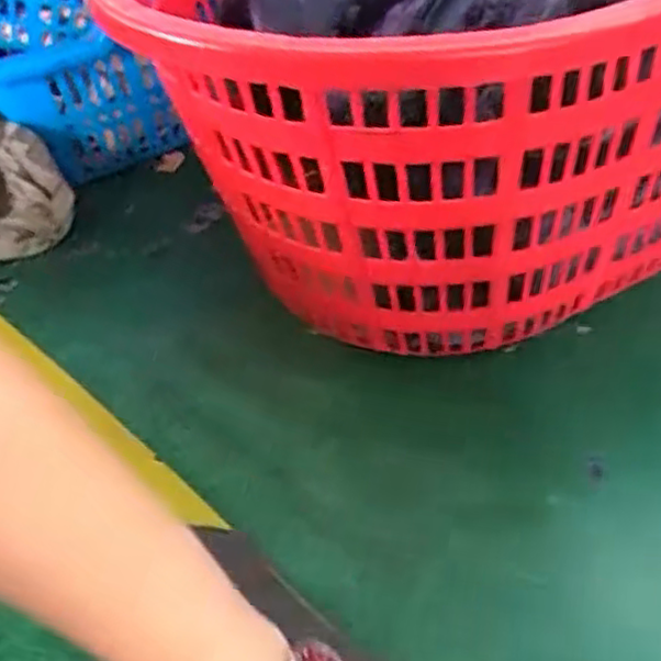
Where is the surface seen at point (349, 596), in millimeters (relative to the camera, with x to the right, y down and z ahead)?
(14, 166, 476)

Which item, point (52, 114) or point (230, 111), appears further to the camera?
point (52, 114)

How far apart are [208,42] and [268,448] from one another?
0.311 meters

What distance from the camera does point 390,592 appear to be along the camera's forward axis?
47.6 centimetres

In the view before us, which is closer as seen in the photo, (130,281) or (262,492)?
(262,492)

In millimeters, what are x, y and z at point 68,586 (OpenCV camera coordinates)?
(-94, 92, 285)

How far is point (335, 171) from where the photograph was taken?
0.443 m

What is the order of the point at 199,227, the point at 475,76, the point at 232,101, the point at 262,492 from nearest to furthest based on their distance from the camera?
the point at 475,76 → the point at 232,101 → the point at 262,492 → the point at 199,227

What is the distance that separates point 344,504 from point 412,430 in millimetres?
76

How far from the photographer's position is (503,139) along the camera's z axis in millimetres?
407

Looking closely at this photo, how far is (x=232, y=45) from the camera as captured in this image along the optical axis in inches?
14.77

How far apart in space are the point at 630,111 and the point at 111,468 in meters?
0.344

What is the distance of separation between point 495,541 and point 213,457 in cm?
22.2

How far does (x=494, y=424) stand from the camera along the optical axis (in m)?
0.542

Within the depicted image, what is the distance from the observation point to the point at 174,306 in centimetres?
69.3

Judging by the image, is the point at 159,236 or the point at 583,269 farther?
the point at 159,236

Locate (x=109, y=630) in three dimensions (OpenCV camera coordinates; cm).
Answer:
(-8.1, 11.0, 29.1)

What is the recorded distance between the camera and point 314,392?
23.88 inches

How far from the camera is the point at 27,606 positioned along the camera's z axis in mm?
293

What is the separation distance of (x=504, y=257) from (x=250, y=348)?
25.3cm

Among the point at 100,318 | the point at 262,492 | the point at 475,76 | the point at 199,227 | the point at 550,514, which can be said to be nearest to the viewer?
the point at 475,76

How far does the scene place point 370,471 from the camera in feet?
1.758

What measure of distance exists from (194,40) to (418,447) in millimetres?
317
